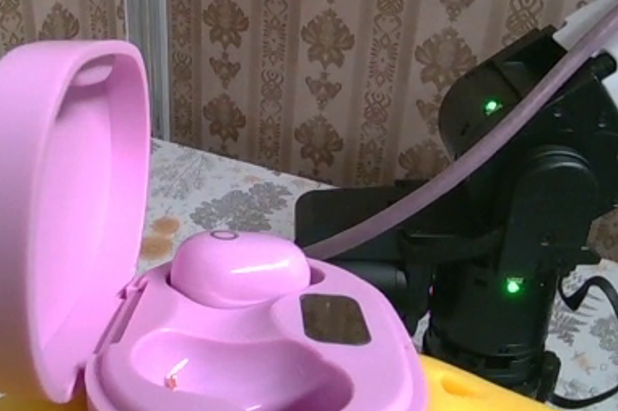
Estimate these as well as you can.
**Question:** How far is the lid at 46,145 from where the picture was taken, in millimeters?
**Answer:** 56mm.

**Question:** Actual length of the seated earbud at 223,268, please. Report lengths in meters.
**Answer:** I'd guess 0.021m.

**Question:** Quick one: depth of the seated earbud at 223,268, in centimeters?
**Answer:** It's 8.9cm away.

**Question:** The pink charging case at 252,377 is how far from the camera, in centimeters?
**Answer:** The depth is 7.6cm.

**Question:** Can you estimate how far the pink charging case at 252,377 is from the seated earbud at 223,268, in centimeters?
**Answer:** 1.8cm or so.

